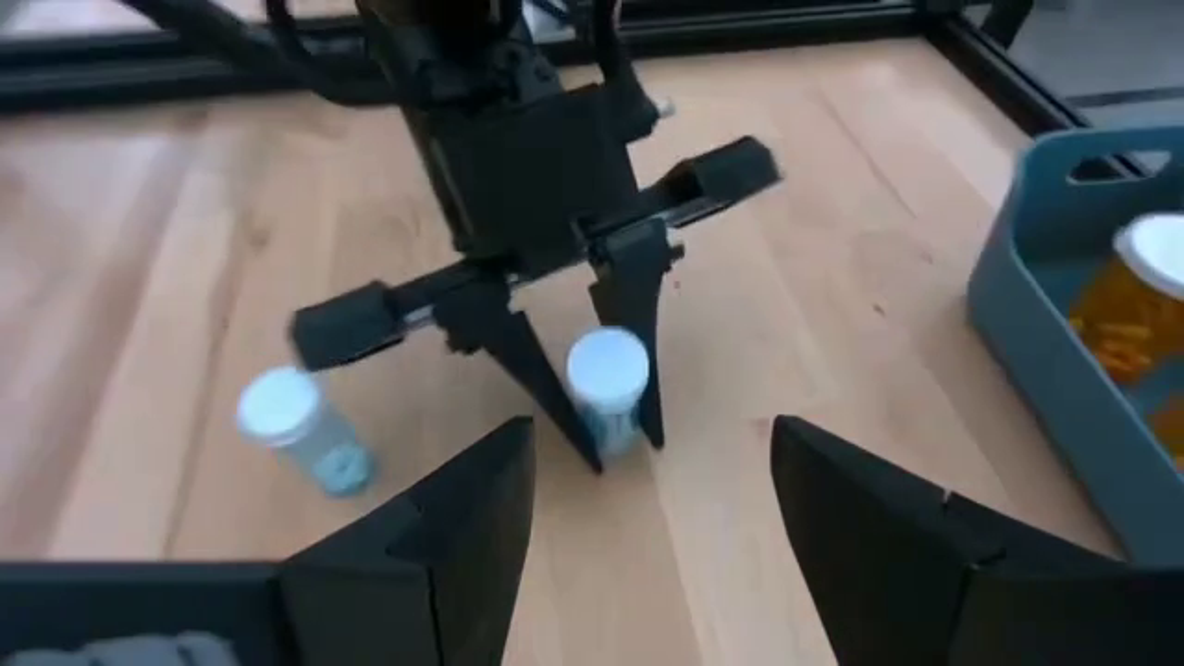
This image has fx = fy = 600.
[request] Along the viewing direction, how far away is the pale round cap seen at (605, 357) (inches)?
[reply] Roughly 7.7 inches.
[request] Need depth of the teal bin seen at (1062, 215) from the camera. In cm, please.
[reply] The teal bin seen at (1062, 215) sits about 28.3 centimeters away.
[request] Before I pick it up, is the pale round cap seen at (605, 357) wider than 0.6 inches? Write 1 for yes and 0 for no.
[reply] 1
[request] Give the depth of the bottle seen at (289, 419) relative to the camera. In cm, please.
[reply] 19.1 centimeters.
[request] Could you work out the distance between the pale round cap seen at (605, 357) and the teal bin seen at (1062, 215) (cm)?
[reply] Roughly 24.6 centimeters in a straight line.
